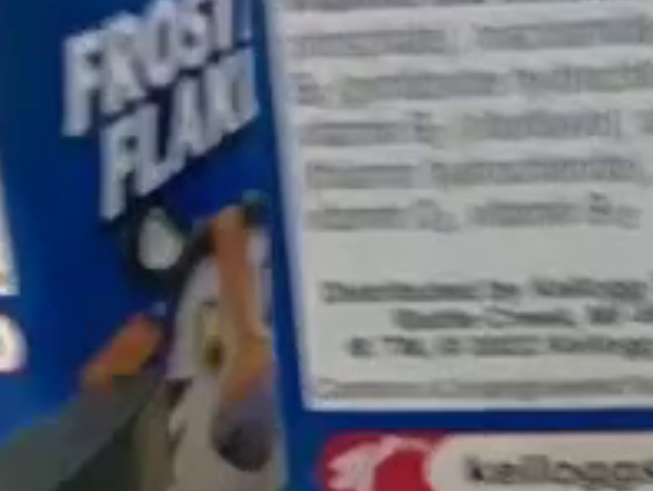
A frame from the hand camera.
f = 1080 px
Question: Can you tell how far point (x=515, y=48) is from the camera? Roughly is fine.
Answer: 3 inches

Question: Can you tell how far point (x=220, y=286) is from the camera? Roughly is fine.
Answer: 5 inches

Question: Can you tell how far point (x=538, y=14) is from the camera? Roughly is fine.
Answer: 3 inches

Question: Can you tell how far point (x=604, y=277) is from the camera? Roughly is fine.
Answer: 3 inches

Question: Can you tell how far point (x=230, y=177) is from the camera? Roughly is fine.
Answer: 5 inches

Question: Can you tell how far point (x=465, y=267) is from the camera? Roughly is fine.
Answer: 3 inches

